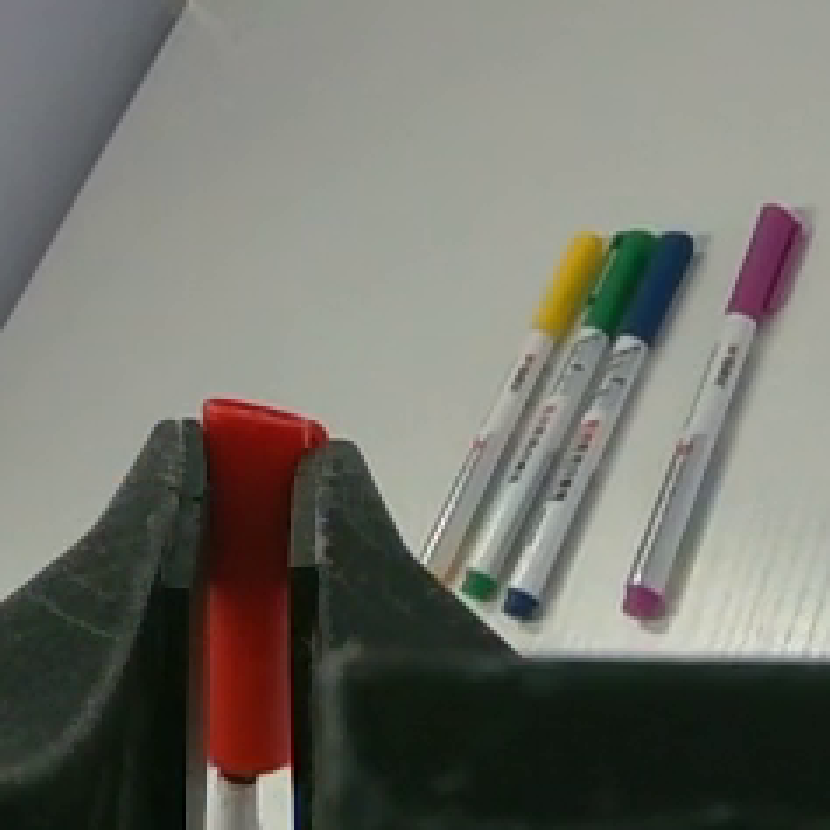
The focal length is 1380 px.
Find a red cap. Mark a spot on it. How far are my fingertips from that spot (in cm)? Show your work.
Where the fingertips would meet: at (299, 454), depth ≈ 14.9 cm
Red cap: at (257, 446), depth ≈ 14.7 cm
Forward = object depth - fingertip depth = 14.7 - 14.9 = -0.2 cm
Right of the fingertips ≈ -0.4 cm
Down from the fingertips ≈ -0.1 cm
Total distance = sqrt(forward^2 + right^2 + down^2) = sqrt((-0.2)^2 + (-0.4)^2 + (-0.1)^2) = 0.5 cm
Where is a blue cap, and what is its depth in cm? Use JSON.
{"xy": [670, 257], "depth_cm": 46.4}
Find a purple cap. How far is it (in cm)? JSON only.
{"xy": [772, 257], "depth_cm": 43.3}
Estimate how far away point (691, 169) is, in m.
0.493
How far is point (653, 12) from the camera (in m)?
0.562
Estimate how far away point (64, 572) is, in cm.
10.3
